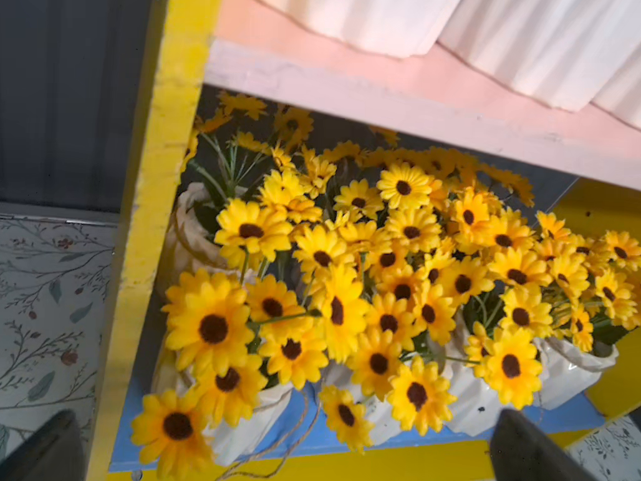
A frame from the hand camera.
is the camera less than 3 inches away from the surface at [614, 34]
=> no
depth of the surface at [173, 100]
Give it in inches. Tell me briefly.
=> The surface at [173, 100] sits 4.2 inches from the camera.
When you look at this photo, can you tell me which of the two, the surface at [89, 448] or the surface at [368, 8], is positioned farther away from the camera that took it? Use a full sentence.
=> Between the surface at [89, 448] and the surface at [368, 8], the greater distance from the camera belongs to the surface at [89, 448].
Estimate how far from the lens the surface at [403, 475] is. Give it in inches. Use a full sentence.
=> The distance between the lens and the surface at [403, 475] is 18.3 inches.
From the camera, how far is the surface at [513, 133] in inches? Use a full sentence.
=> The camera sees the surface at [513, 133] at a depth of 6.0 inches.
What's the depth to the surface at [419, 239] in inches? Use a full sentence.
=> From where the picture was taken, the surface at [419, 239] is about 11.6 inches away.
Tell me the distance between the surface at [614, 34] and the surface at [173, 100]. Give it in inches. Use a full sentence.
=> Measured in 3D, the distance from the surface at [614, 34] to the surface at [173, 100] is 6.7 inches.
